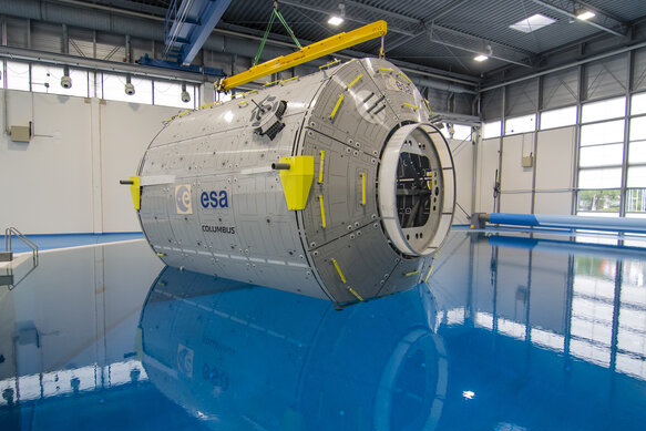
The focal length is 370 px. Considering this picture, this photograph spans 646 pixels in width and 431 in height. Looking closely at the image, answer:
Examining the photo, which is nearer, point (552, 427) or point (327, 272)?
point (552, 427)

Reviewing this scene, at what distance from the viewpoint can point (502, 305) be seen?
469 centimetres

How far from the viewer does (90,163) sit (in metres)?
12.7

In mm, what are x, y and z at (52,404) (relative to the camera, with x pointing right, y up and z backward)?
(-1726, -1208, -2278)

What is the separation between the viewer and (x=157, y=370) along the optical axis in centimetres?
281

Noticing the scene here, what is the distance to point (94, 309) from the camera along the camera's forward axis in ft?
13.9

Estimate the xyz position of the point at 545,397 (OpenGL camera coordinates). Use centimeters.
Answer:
(148, -122, -252)

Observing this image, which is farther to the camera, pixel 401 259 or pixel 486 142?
pixel 486 142

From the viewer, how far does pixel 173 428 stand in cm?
209

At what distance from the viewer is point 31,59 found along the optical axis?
11.8 m

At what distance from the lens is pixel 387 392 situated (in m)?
2.54

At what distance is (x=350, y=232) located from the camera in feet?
13.1

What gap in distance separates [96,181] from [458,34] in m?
14.6

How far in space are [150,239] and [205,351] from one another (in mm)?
3821

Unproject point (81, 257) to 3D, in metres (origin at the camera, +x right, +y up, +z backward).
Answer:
(-5.18, -0.90, -7.74)

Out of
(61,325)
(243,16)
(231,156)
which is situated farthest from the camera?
(243,16)

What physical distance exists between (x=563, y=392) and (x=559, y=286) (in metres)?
3.76

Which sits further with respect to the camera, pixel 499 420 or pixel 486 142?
pixel 486 142

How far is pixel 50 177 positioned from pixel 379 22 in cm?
1209

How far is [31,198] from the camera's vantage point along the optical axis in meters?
12.0

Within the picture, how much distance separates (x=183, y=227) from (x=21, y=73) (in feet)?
36.9

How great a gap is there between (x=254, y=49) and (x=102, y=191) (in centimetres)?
744

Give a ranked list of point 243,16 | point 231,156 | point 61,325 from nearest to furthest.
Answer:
point 61,325
point 231,156
point 243,16
